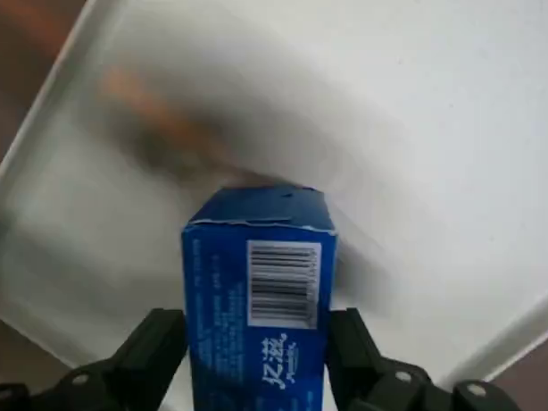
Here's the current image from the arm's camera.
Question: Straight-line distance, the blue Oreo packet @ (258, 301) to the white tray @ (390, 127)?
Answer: 0.10 meters

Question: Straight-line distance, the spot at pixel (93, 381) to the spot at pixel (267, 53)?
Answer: 0.14 meters

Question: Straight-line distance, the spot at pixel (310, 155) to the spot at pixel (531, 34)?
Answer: 0.11 meters

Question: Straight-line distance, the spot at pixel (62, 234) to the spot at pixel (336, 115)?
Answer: 0.16 meters

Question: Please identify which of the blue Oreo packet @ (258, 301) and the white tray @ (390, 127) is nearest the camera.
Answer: the blue Oreo packet

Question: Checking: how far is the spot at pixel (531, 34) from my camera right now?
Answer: 0.15 meters

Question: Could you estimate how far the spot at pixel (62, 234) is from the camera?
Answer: 0.19 meters

